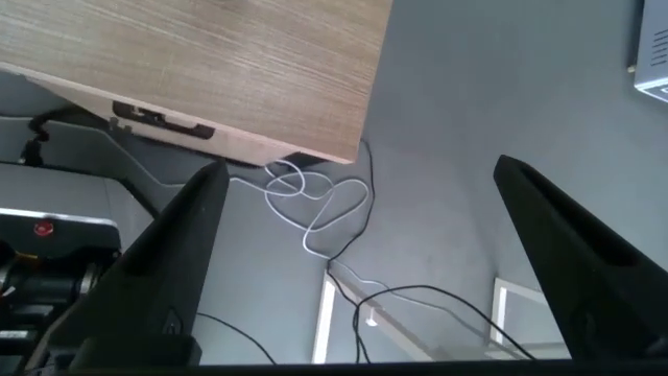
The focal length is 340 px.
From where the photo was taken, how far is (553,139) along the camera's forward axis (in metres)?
1.41

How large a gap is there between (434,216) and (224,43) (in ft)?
3.33

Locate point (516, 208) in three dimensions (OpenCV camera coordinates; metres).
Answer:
(0.058, 0.007, 0.108)

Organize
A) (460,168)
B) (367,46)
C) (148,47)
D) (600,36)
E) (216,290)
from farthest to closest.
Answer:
(600,36) → (460,168) → (216,290) → (367,46) → (148,47)

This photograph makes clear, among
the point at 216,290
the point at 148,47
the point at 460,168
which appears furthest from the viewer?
the point at 460,168

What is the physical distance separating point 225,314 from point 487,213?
979 mm

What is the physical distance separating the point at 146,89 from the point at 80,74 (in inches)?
1.95

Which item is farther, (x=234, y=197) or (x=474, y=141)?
(x=474, y=141)

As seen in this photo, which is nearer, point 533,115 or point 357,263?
point 357,263

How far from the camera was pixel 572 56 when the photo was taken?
4.826ft

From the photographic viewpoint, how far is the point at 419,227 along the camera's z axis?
1168mm

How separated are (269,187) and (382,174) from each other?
14.78 inches

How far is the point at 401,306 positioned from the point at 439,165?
0.51m

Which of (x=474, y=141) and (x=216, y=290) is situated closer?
(x=216, y=290)

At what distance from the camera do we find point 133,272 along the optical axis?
0.254ft

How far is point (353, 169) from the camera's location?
110.3 centimetres

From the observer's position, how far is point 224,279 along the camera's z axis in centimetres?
97.6

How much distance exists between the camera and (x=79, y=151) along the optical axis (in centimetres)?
86.3

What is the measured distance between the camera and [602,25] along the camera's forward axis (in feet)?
5.06

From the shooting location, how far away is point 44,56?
0.890 feet

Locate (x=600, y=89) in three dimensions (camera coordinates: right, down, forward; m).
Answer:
(1.198, -0.434, 1.518)

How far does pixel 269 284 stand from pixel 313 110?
2.564ft

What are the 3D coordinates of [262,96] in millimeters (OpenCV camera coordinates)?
(-70, -87, 333)
